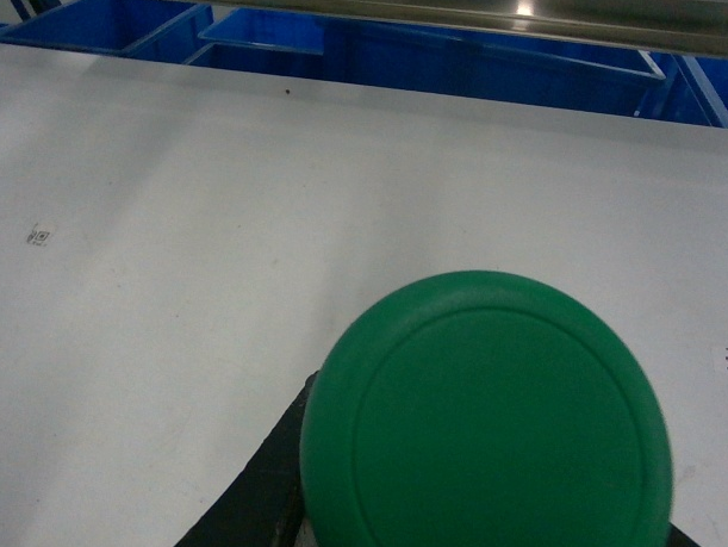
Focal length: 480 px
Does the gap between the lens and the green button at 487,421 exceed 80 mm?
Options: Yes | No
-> No
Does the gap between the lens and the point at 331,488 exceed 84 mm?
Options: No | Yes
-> No
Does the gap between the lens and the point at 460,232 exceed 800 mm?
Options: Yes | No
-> No
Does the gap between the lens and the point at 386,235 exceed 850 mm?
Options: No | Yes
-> No
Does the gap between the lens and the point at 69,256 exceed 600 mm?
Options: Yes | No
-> No
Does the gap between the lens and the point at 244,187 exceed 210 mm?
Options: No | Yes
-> Yes
